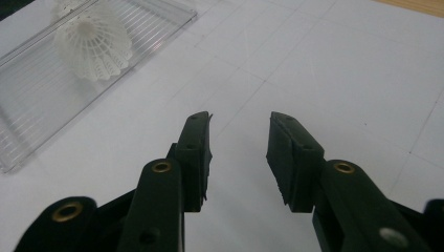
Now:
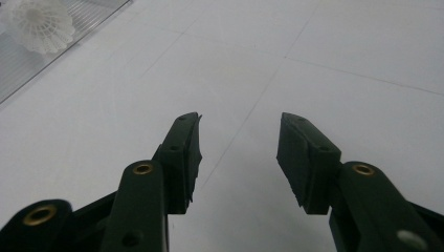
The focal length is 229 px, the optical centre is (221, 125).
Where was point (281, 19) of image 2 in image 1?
[396, 86]
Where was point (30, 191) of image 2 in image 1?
out of view
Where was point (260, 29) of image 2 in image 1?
[368, 97]
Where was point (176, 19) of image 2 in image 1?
[254, 57]
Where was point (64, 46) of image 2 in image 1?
[117, 72]
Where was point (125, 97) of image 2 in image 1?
hidden
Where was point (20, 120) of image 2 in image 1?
[68, 169]
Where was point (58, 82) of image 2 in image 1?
[110, 122]
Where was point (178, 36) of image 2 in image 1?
[259, 84]
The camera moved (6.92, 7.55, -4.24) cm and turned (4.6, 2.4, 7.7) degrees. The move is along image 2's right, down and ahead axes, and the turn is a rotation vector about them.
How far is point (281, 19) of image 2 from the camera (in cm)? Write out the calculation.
Same point in image 1: (396, 86)
Lens distortion: small
Corrected for the turn = (396, 86) rotated by (-4.6, -2.4, -7.7) degrees = (374, 84)
Parallax in x = 374 - 281 = 93 px
Pixels from centre = 374 - 221 = 153 px
Depth = (focal length · move right - pixels from centre · move ahead) / parallax = (229 · 6.92 - 153 · (-4.24)) / 93 = (1584.68 - (-648.72)) / 93 = 2233.4 / 93 = 24.0 cm
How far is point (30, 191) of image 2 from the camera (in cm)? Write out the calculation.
Same point in image 1: out of view, so can't triangulate
Estimated depth ≈ 17.5 cm
